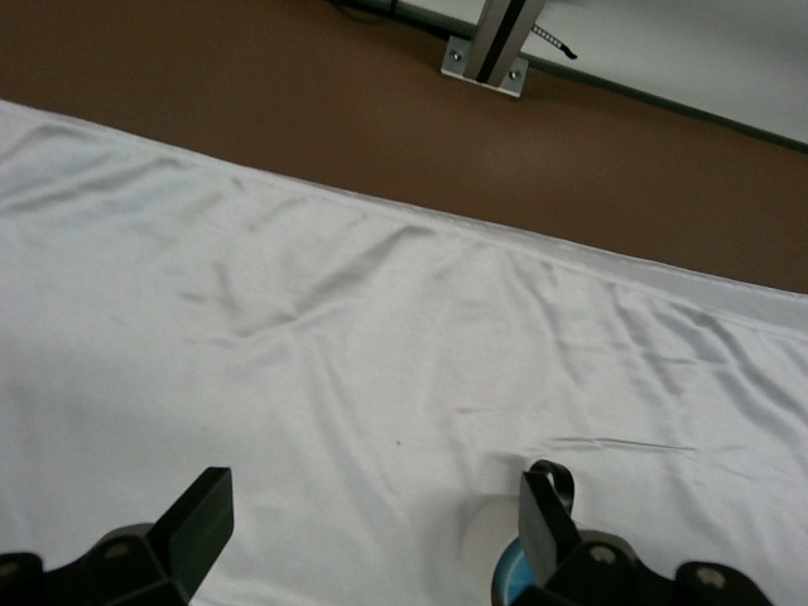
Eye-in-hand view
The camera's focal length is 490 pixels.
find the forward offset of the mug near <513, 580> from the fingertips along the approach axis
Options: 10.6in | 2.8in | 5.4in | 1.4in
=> 5.4in
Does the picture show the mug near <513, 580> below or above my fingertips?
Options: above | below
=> below
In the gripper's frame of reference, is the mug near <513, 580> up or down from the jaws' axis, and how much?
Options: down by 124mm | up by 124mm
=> down by 124mm
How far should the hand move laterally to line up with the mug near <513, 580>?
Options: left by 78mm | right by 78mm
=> right by 78mm
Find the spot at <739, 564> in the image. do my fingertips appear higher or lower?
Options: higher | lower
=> higher
